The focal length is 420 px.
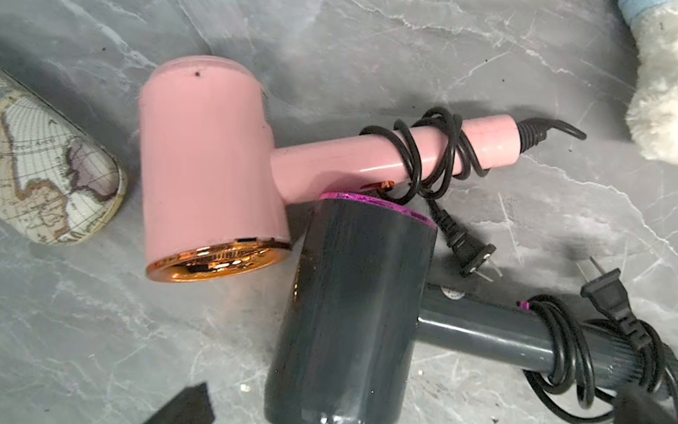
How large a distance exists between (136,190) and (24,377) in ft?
0.371

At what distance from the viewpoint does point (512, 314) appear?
23.2cm

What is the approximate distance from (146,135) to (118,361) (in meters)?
0.129

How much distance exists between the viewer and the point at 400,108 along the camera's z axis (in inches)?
12.29

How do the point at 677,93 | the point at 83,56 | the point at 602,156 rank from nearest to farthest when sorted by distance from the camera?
the point at 677,93 → the point at 602,156 → the point at 83,56

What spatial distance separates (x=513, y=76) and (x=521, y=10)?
65mm

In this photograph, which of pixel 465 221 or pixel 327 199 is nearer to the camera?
pixel 327 199

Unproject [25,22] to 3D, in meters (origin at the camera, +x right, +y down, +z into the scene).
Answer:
(-0.225, -0.134, 0.346)

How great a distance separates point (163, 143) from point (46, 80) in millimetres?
155

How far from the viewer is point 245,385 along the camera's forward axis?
27.6cm

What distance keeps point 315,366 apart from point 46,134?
0.209m

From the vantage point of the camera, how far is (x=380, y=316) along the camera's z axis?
0.709 ft

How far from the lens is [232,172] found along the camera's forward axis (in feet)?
0.785

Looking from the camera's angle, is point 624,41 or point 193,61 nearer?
point 193,61

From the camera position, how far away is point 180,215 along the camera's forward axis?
0.230 metres

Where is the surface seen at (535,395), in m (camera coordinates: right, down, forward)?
(0.128, 0.111, 0.259)

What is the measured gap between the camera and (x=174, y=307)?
11.42 inches

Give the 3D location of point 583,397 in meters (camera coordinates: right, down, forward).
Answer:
(0.141, 0.100, 0.226)

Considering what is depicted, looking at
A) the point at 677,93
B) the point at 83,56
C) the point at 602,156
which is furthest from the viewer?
the point at 83,56

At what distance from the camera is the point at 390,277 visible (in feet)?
0.722

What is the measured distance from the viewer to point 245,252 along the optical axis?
0.258 m

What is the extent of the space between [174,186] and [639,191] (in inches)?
12.48

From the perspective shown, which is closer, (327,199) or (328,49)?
(327,199)
